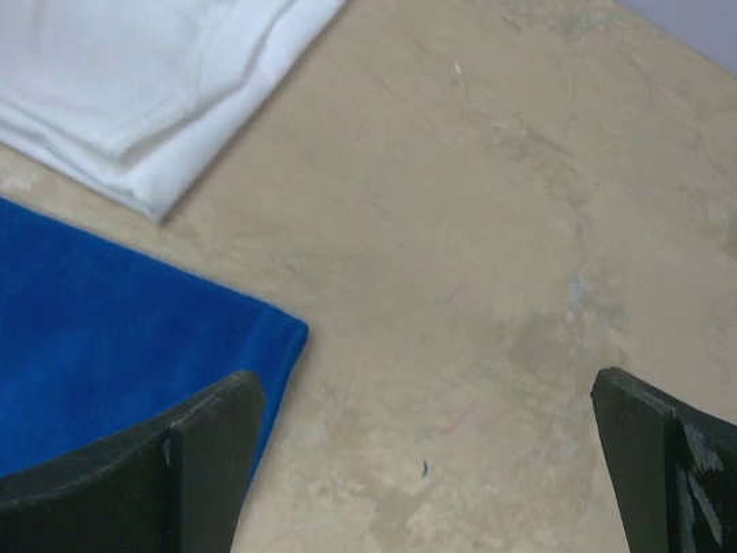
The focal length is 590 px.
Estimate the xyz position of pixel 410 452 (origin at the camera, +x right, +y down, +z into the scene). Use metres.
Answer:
(0.024, 0.097, 0.323)

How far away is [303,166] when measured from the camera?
0.358 metres

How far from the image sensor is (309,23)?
0.374 m

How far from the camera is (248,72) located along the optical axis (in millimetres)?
351

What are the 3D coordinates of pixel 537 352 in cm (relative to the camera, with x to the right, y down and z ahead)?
(10.4, 4.7, 35.6)

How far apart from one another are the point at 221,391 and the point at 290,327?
19.5 centimetres

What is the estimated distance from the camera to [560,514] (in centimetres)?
33.0

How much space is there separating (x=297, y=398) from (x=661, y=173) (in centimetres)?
30.7

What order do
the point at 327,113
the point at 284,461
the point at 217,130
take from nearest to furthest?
the point at 284,461
the point at 217,130
the point at 327,113

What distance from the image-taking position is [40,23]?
33.3 centimetres

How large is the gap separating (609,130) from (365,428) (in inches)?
10.94

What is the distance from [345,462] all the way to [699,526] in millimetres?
246

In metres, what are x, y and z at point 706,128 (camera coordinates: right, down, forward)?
(0.268, -0.118, 0.441)

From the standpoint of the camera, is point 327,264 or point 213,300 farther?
point 327,264

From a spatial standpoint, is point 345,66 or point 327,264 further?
point 345,66

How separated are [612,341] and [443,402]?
0.124 m

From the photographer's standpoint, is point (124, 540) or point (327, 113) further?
point (327, 113)

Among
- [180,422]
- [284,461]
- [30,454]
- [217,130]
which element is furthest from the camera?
[217,130]

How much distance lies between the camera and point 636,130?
42.4 centimetres

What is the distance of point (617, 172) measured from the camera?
409mm

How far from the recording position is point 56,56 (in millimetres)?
329

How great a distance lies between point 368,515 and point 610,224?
0.814ft

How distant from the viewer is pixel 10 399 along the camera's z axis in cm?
28.4
